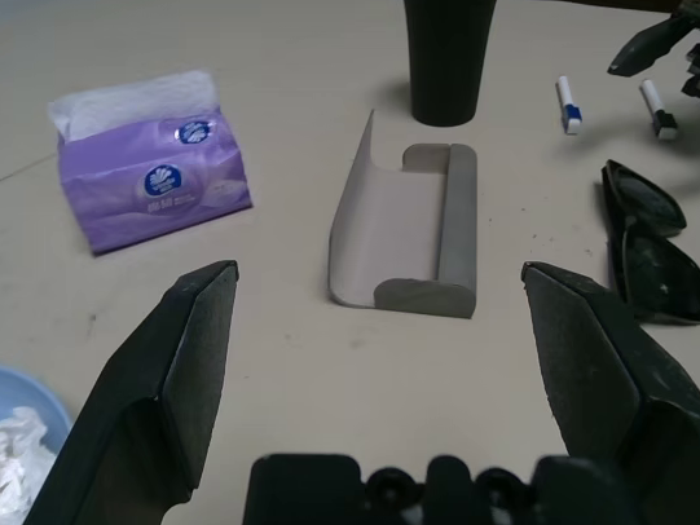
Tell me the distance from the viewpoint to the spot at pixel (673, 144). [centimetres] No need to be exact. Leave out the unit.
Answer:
41
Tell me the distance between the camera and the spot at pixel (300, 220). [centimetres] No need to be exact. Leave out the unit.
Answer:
37
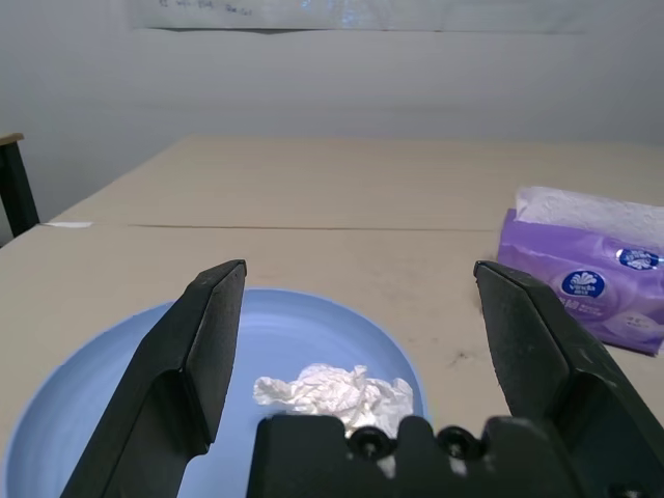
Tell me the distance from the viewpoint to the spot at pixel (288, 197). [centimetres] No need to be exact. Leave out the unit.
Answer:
59
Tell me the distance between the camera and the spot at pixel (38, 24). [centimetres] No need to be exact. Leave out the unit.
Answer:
134
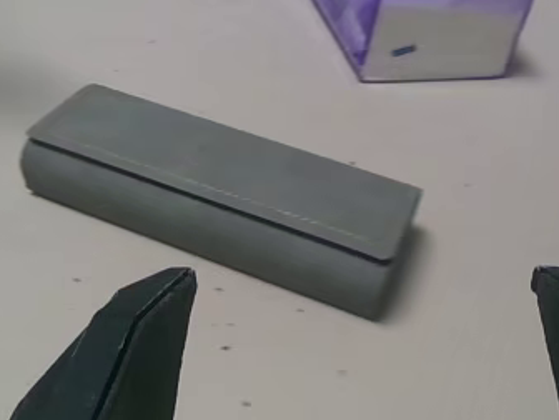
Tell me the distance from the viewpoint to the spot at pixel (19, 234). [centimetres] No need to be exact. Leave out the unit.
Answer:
25
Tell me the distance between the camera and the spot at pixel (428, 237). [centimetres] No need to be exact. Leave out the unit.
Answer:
28
